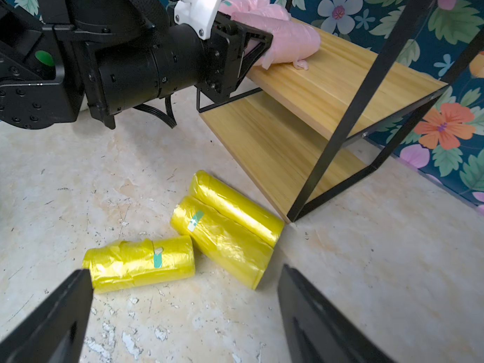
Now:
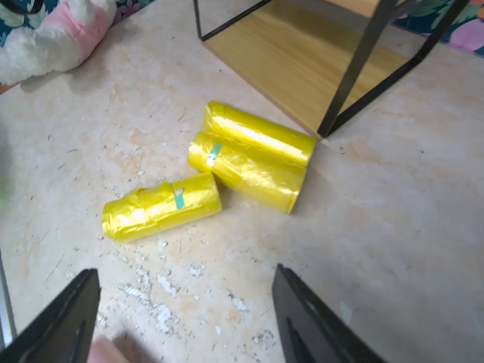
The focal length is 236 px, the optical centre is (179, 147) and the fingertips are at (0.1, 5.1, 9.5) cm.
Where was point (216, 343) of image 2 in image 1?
out of view
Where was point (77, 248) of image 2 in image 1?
[47, 291]
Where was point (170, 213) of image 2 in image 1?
[146, 270]
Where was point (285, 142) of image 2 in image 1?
[258, 221]
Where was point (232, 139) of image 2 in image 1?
[213, 208]
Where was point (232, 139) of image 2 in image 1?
[213, 209]
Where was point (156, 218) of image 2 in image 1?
[133, 273]
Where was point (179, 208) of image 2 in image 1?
[156, 266]
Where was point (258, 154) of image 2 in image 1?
[234, 228]
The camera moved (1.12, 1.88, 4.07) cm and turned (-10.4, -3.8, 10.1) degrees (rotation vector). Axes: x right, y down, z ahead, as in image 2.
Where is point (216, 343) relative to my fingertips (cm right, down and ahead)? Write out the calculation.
In image 1: out of view, so can't triangulate
Depth by eye ~ 23.5 cm
Right of the camera ~ 3.7 cm
Down from the camera ~ 18.3 cm
From the fingertips = (right, down, depth) - fingertips = (3.7, 18.3, 23.5) - (0.1, 5.1, 9.5) = (3.6, 13.2, 14.0) cm
Between the fingers? no
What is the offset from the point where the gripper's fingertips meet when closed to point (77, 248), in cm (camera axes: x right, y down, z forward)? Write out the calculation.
In image 1: (47, 291)
Lens distortion: small, but non-square pixels can throw off triangulation
Depth by eye ~ 31.1 cm
Right of the camera ~ -13.5 cm
Down from the camera ~ 12.5 cm
From the fingertips = (right, down, depth) - fingertips = (-13.5, 12.5, 31.1) - (0.1, 5.1, 9.5) = (-13.6, 7.4, 21.6) cm
Between the fingers? no
